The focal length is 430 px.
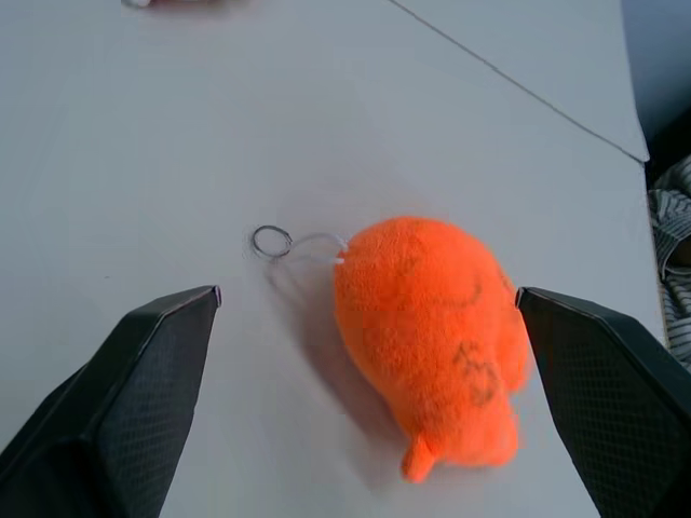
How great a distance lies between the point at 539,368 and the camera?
3.77 inches

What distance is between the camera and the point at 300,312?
6.85 inches

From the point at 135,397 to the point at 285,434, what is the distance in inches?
3.83

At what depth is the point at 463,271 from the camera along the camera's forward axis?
0.486ft

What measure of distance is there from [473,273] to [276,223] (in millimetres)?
87

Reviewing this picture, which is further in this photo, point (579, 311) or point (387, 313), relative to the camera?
point (387, 313)

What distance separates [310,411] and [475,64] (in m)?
0.290

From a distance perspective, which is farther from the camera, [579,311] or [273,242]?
[273,242]

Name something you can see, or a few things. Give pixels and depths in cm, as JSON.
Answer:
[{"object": "orange plush toy", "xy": [431, 335], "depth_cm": 13.7}]

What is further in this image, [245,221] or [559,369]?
[245,221]

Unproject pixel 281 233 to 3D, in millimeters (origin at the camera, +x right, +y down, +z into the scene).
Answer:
(-26, -11, 187)

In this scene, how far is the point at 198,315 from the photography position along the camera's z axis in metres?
0.091

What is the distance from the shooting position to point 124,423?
6.0cm

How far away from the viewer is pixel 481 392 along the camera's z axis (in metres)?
0.136

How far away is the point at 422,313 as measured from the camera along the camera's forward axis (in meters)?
0.139

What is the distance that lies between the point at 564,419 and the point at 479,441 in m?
0.063

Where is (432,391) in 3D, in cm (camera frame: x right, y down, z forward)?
(2.9, 4.2, 13.4)

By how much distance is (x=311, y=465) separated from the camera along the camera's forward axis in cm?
14.9
